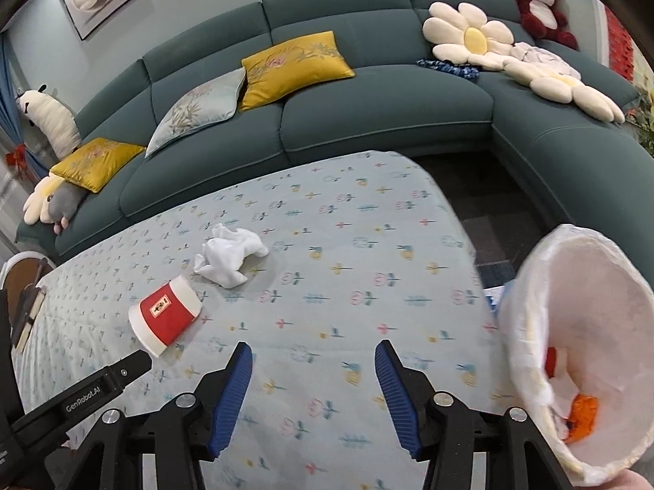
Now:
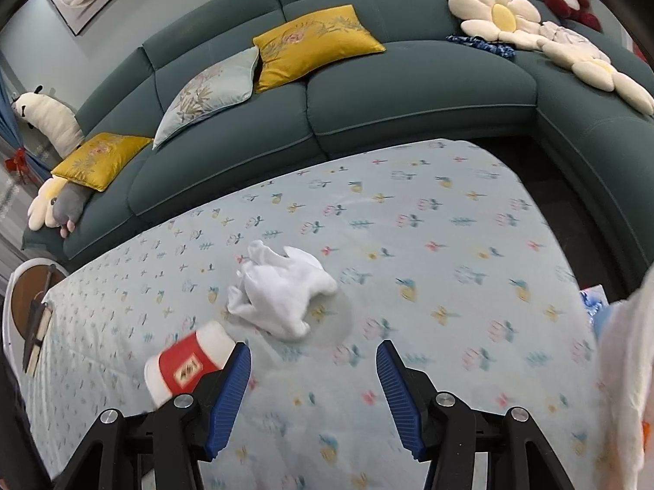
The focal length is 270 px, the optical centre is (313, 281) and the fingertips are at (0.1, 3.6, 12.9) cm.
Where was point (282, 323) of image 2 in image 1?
[228, 274]
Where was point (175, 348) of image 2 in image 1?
[153, 295]
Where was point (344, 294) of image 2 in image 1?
[273, 257]
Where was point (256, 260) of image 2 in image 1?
[216, 236]
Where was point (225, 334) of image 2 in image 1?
[189, 287]
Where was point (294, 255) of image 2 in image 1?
[241, 231]
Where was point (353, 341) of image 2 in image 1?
[274, 287]
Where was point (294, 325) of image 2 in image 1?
[235, 274]
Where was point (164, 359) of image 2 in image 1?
[144, 303]
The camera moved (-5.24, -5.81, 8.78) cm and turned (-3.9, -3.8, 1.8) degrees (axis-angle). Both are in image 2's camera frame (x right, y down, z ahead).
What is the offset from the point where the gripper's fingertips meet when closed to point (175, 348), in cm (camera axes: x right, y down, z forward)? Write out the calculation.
Match in image 1: (153, 295)
Lens distortion: too large to triangulate
Estimated depth ≈ 20.9 cm
Right of the camera ≈ -12.0 cm
Down from the camera ≈ 5.9 cm
Offset = (right, down, depth) − fingertips = (-12.0, 5.9, 20.9) − (0.1, 3.6, 12.9) = (-12.1, 2.3, 8.0) cm
Between the fingers? no
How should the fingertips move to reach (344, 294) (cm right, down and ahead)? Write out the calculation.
Match in image 1: (273, 257)
Lens distortion: small
Without the rotation = (273, 257) rotated by (3.9, 3.8, -1.8) degrees = (290, 240)
Disparity in x = 290 − 344 = -54 px
Pixels from centre = 290 − 313 = -23 px
Depth = (focal length × move right − pixels from centre × move ahead) ÷ disparity = (270 × (-5.24) − (-23) × 8.78) ÷ (-54) = (-1414.8 − (-201.94)) ÷ (-54) = -1212.86 ÷ (-54) = 22.5 cm
Right of the camera = (x − centre x) × depth ÷ focal length = (344 − 313) × 22.5 ÷ 270 = 2.6 cm
Down from the camera = (y − centre y) × depth ÷ focal length = (294 − 281) × 22.5 ÷ 270 = 1.1 cm
Offset = (right, down, depth) − fingertips = (2.6, 1.1, 22.5) − (0.1, 3.6, 12.9) = (2.5, -2.5, 9.6) cm
Between the fingers? no
